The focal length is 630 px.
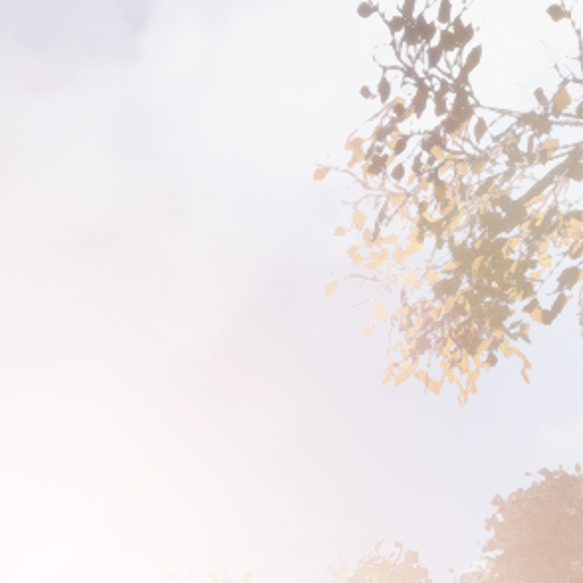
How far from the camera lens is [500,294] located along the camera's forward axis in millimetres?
22595

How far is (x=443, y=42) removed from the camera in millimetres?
19275

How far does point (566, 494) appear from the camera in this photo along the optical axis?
52.6 m

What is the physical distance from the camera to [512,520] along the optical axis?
5466 centimetres

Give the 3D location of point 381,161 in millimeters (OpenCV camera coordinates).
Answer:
(3446, -4636, 24142)

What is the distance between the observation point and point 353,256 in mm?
24216

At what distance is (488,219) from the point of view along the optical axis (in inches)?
877

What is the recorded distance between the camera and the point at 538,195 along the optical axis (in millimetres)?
22446

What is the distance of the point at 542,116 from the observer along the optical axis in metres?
21.1

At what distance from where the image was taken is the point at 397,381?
27709mm
